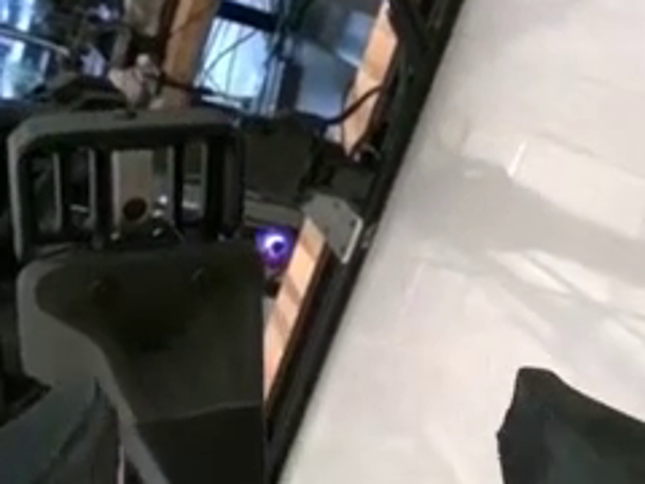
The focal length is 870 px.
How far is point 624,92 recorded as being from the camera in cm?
61.5

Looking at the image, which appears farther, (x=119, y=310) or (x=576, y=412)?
(x=119, y=310)

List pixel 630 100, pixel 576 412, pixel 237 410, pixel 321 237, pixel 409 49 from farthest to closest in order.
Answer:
pixel 321 237
pixel 409 49
pixel 630 100
pixel 237 410
pixel 576 412

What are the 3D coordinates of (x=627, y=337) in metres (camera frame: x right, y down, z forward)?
(0.189, 0.060, 0.567)

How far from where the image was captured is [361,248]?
0.912m

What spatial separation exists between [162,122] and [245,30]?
3169 millimetres

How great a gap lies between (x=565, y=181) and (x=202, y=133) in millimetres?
482

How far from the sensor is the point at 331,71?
301.2 cm

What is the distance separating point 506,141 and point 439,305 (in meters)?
0.149

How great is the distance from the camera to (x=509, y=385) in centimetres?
66.0

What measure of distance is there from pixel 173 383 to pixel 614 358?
0.440 m

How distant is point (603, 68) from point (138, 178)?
0.501 metres

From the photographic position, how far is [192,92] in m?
2.088

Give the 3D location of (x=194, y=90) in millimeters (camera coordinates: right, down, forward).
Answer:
(-313, -365, 2087)

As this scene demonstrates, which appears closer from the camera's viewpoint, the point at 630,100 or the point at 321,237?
the point at 630,100

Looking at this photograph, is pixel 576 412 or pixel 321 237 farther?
pixel 321 237

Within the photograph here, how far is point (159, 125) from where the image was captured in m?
0.212

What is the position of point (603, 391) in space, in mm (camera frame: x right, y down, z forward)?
(177, 96, 573)

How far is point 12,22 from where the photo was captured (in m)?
3.184

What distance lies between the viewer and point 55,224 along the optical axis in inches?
8.18

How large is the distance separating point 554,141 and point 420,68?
21.6 centimetres

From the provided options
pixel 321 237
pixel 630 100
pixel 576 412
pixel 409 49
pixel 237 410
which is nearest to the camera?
pixel 576 412

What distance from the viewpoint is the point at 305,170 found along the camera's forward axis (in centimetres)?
87.5
